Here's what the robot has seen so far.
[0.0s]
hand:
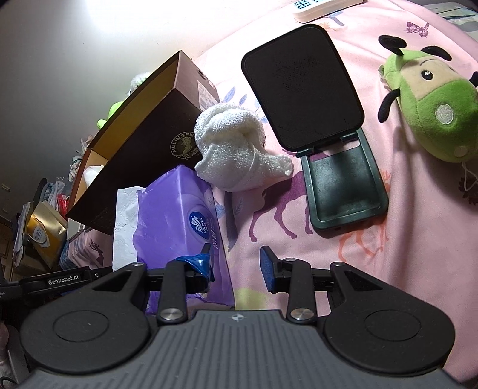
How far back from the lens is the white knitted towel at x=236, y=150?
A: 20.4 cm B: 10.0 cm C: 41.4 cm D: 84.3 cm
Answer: A
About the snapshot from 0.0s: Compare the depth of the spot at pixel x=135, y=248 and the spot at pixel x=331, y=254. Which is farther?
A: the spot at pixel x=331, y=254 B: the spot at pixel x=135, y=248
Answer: B
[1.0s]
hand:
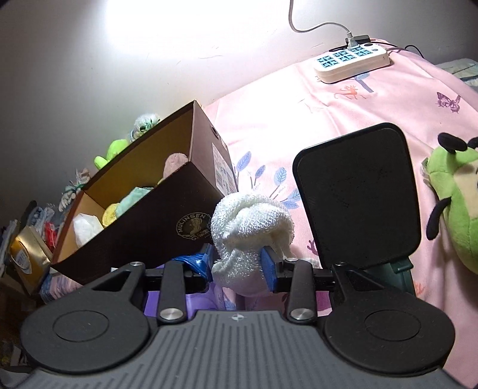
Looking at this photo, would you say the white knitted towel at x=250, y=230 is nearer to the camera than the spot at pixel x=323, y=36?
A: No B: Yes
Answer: B
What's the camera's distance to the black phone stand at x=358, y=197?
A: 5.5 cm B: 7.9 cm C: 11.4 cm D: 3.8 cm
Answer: C
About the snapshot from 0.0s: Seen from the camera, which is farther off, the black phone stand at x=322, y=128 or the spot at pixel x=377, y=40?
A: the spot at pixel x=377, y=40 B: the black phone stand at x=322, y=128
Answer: A
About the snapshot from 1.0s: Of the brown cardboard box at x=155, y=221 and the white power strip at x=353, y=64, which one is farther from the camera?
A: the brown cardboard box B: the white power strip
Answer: B
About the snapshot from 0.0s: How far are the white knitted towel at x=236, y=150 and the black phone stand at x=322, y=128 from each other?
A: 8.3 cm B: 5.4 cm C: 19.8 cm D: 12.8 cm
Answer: A
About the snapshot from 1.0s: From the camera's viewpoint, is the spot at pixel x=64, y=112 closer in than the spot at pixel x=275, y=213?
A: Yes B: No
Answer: B
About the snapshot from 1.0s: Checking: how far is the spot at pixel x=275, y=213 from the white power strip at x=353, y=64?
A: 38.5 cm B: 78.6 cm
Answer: A
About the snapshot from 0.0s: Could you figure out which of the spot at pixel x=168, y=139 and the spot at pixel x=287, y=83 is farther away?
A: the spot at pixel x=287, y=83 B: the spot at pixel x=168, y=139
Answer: B
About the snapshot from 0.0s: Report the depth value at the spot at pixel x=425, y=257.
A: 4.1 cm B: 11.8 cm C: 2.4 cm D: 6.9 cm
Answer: B
